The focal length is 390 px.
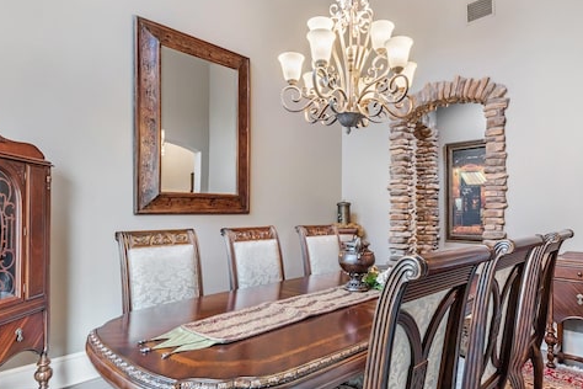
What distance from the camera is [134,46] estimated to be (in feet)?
9.69

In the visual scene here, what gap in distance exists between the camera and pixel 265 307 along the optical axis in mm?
1826

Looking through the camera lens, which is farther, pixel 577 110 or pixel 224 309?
pixel 577 110

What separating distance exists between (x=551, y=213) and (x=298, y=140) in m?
2.47

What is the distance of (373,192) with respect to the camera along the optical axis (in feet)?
14.5

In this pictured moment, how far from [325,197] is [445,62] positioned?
74.8 inches

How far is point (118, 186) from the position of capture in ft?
9.51

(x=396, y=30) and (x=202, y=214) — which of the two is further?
(x=396, y=30)

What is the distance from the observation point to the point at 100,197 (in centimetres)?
281

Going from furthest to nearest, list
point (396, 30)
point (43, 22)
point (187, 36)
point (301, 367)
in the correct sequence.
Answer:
point (396, 30) > point (187, 36) > point (43, 22) > point (301, 367)

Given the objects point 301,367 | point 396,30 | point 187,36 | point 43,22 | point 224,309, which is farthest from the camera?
point 396,30

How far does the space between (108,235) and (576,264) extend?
10.7 ft

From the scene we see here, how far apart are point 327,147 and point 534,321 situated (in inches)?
115

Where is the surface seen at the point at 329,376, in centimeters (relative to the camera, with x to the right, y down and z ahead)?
(11, 53, 114)

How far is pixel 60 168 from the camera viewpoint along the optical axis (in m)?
2.64

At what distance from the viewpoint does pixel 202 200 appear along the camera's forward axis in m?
3.35

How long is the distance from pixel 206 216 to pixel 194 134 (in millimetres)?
691

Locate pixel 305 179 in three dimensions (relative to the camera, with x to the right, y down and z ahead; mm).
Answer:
(162, -169, 4284)

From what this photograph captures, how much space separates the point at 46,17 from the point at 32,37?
0.53ft

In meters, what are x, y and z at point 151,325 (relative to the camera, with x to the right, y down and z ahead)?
(-0.54, 0.51, 1.58)

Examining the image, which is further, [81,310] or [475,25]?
[475,25]

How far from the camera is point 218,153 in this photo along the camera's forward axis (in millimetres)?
3482

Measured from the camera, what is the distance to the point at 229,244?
260cm
